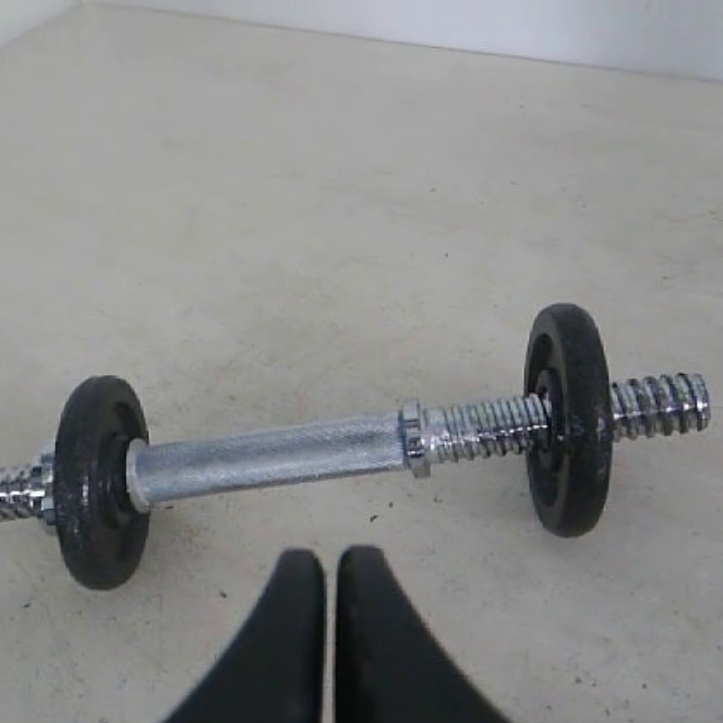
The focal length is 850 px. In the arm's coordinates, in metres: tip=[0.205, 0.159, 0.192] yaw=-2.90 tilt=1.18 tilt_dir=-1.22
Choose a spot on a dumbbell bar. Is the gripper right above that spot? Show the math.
Dumbbell bar: pixel (97, 483)
Where the gripper would land: below the image
Offset right in the image: about -0.125 m
Offset up in the image: about 0.150 m
Image right, in the arm's axes = (cos(yaw), sin(yaw)) = (cos(-2.90), sin(-2.90)) = (-0.971, -0.239)
Image up, in the arm's axes = (-sin(yaw), cos(yaw)) = (0.239, -0.971)
Move = offset right * image right + offset up * image up = -0.125 * (-0.971, -0.239) + 0.150 * (0.239, -0.971) = (0.157, -0.116) m
New position = tip + move = (0.205, 0.159) + (0.157, -0.116) = (0.362, 0.043) m
Distance to move = sqrt(0.157^2 + (-0.116)^2) = 0.195 m
Lined up (within 0.02 m)? 0.195 >= 0.02, so no
